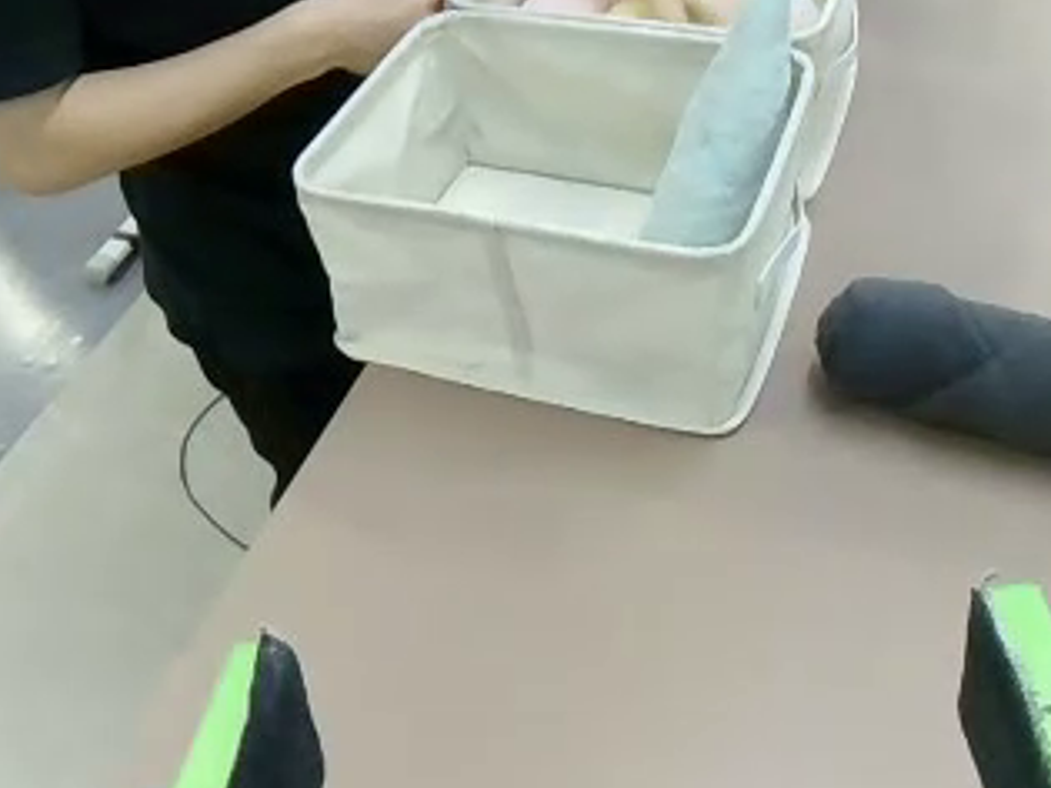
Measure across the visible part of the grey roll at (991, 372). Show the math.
Real size ≈ 7.5 cm
Endpoints: (978, 435), (1005, 307)
Apparent size = sqrt((1005 - 978)^2 + (435 - 307)^2) = 131 px
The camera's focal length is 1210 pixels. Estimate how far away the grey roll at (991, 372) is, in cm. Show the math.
Depth = focal length * real size / apparent size = 1210 * 7.5 / 131 = 69.3 cm
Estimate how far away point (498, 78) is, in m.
0.866
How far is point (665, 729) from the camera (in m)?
0.577
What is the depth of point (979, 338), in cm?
65.2
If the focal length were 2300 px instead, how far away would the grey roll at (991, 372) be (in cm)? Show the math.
Depth = focal length * real size / apparent size = 2300 * 7.5 / 131 = 131.7 cm
